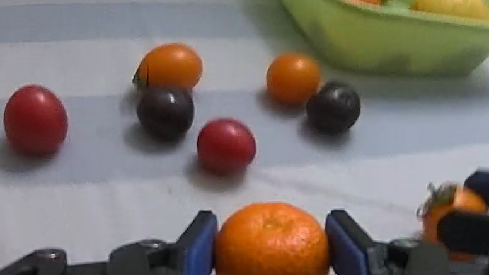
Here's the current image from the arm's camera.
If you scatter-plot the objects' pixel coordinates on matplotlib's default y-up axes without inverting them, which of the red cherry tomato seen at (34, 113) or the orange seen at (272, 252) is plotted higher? the orange
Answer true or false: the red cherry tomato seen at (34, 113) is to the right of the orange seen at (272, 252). false
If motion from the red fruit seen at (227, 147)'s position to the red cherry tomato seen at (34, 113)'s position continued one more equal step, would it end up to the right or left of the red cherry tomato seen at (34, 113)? left
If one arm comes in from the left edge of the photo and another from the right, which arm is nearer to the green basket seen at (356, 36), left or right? right
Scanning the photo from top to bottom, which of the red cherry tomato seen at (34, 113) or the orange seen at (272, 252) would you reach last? the orange
